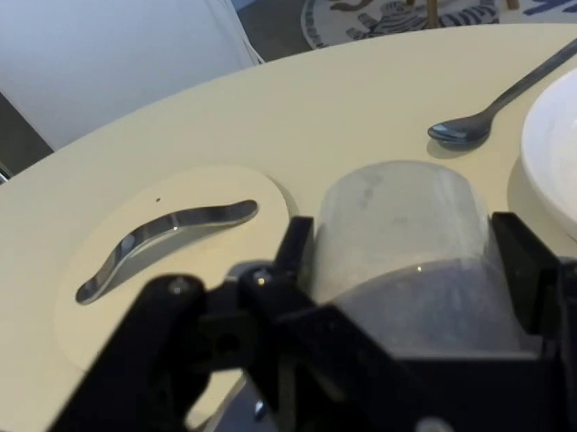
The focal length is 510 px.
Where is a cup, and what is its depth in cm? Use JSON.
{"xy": [400, 232], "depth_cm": 14.0}
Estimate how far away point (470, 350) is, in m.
0.123
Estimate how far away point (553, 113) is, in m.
0.340
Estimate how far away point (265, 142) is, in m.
0.496
